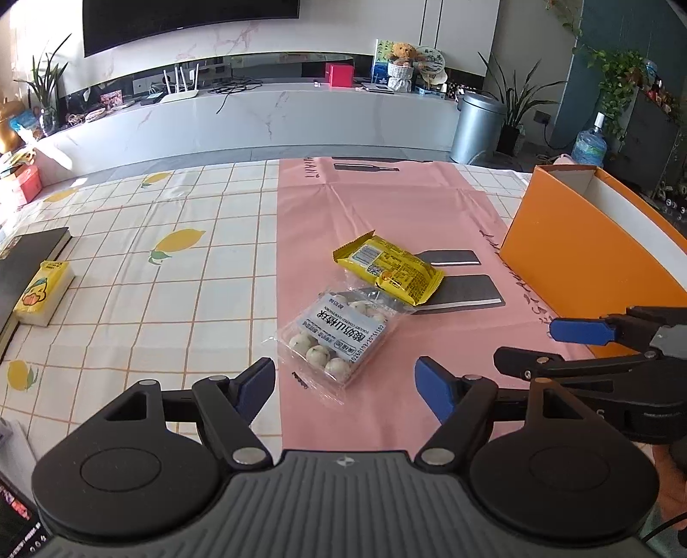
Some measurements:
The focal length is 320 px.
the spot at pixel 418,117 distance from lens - 154 centimeters
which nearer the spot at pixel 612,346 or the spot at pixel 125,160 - the spot at pixel 612,346
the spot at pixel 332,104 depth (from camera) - 143 centimeters
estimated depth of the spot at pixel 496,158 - 174 centimeters
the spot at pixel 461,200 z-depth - 41 centimeters
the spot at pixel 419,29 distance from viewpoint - 136 centimeters
